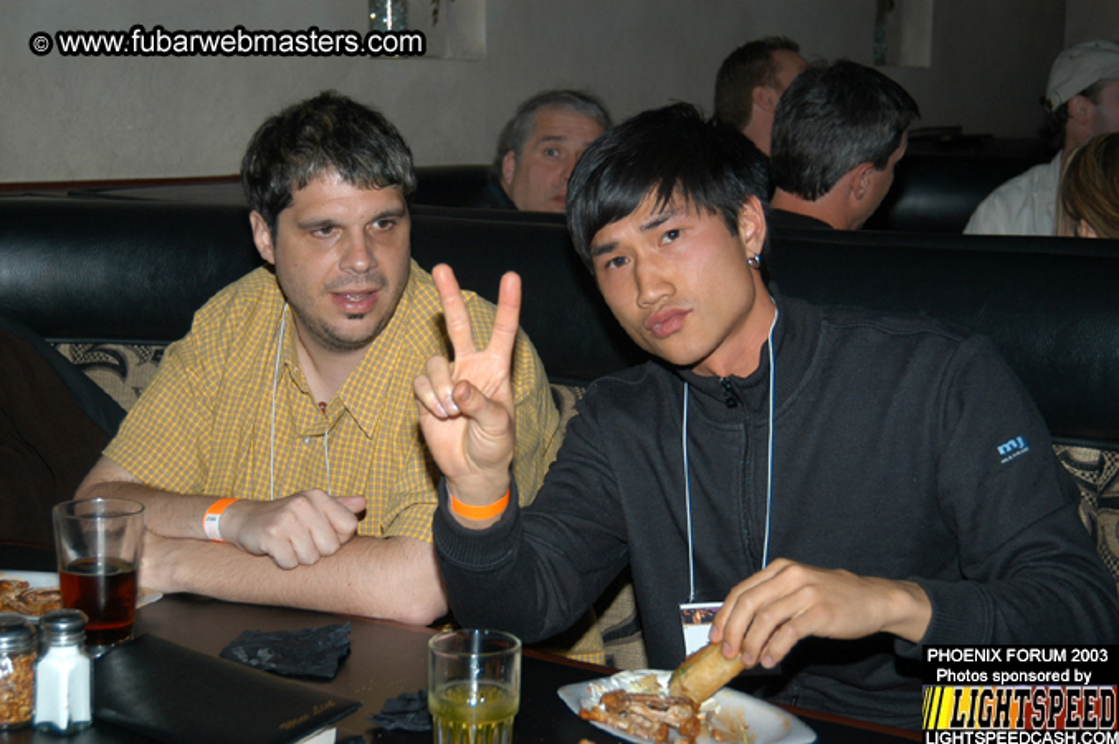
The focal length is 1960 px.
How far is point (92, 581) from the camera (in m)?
1.679
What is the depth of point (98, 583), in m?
1.679
